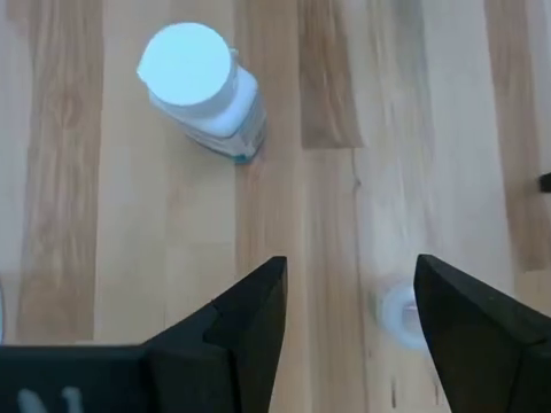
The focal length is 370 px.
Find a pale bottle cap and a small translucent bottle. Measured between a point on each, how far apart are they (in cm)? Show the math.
Pale bottle cap: pixel (186, 70), depth ~ 16.2 cm
Small translucent bottle: pixel (203, 90), depth ~ 16.1 cm
Offset in the image plane ~ 1.2 cm
Depth offset = 16.2 - 16.1 = 0.1 cm
Straight-line distance = sqrt(offset in the image plane**2 + depth offset**2) = sqrt(1.2**2 + 0.1**2) = 1.2 cm
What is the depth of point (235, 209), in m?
0.238
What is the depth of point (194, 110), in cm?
16.5
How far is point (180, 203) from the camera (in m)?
0.237
